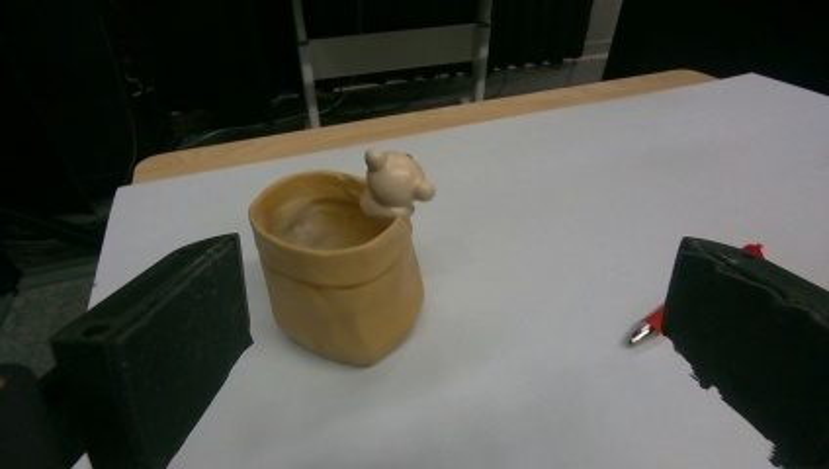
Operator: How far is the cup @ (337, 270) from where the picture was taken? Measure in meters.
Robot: 0.185
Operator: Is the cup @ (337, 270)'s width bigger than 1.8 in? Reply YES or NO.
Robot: YES
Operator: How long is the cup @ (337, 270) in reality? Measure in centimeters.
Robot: 10.8
